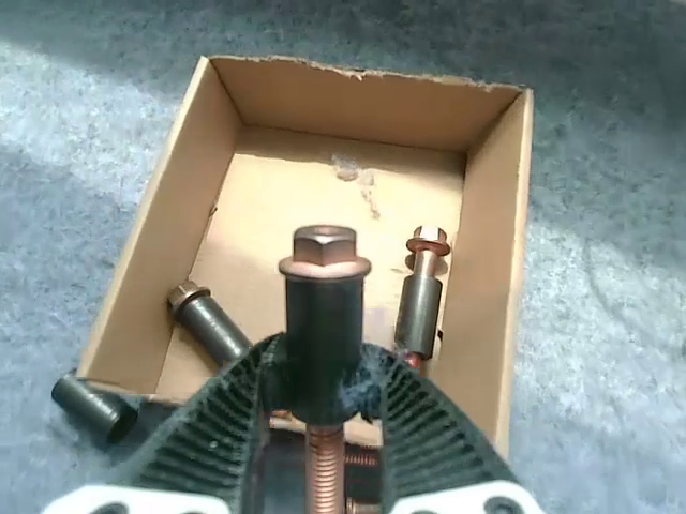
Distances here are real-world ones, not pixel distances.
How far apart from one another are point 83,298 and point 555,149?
0.834 feet

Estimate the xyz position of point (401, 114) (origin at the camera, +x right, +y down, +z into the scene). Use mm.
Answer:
(22, -70, 237)

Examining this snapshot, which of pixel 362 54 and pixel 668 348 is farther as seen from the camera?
pixel 362 54

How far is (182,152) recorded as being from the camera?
0.216m

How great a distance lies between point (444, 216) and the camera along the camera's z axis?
0.243m

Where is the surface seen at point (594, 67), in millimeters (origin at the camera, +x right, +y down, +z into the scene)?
(135, -107, 275)

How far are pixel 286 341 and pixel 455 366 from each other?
103mm

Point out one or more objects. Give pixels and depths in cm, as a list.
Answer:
- copper bolt (324, 252): 10.2 cm
- dark sleeve (324, 333): 10.5 cm
- cardboard box (364, 75): 22.0 cm

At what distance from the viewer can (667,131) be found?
0.837 ft

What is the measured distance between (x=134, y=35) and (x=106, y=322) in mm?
217

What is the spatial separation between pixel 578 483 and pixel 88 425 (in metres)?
0.204

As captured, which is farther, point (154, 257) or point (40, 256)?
point (40, 256)

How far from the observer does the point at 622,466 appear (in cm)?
19.6

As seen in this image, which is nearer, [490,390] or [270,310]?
[490,390]

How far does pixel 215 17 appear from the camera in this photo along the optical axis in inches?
12.30

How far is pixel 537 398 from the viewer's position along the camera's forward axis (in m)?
0.208

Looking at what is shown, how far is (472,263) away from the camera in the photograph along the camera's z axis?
8.23 inches

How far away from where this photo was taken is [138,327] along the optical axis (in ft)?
0.663
